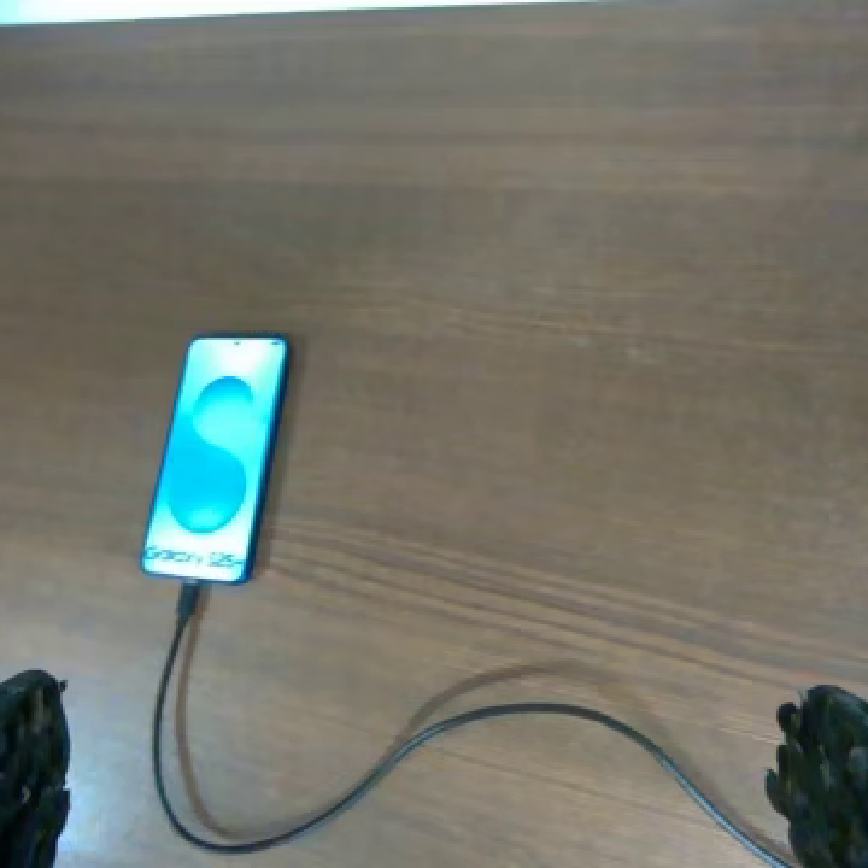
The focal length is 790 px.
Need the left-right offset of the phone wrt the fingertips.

141 mm to the left

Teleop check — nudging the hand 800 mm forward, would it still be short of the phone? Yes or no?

no

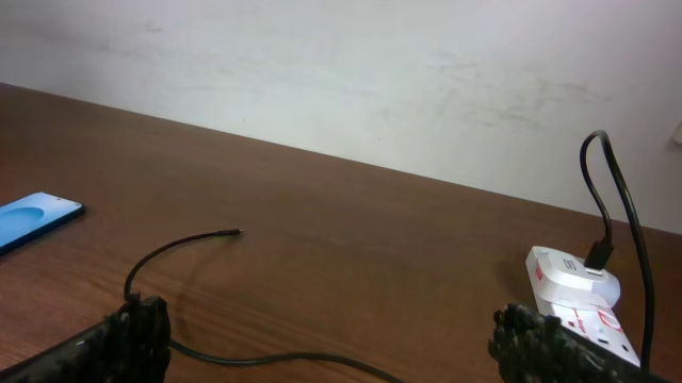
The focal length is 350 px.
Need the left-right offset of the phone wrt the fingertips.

338 mm to the left

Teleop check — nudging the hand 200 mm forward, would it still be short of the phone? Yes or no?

yes

